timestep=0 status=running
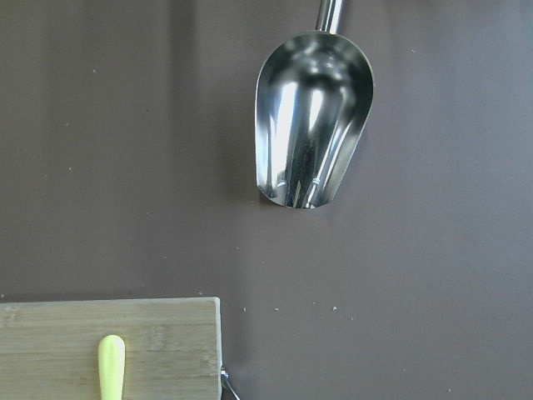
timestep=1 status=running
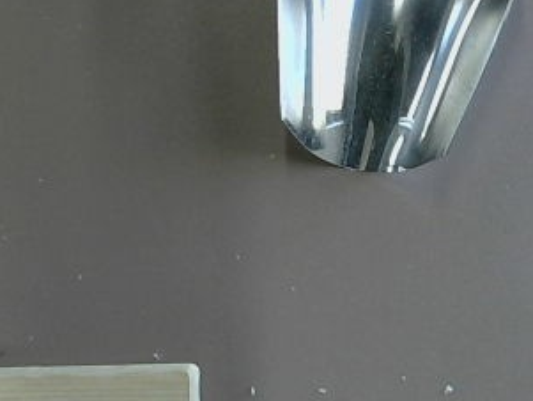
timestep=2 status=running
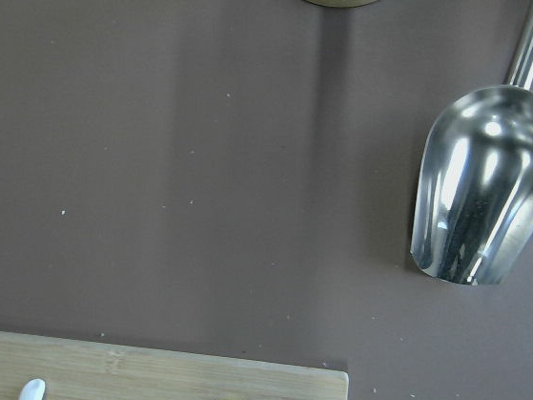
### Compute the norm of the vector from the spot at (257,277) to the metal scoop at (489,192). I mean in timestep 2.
0.191 m

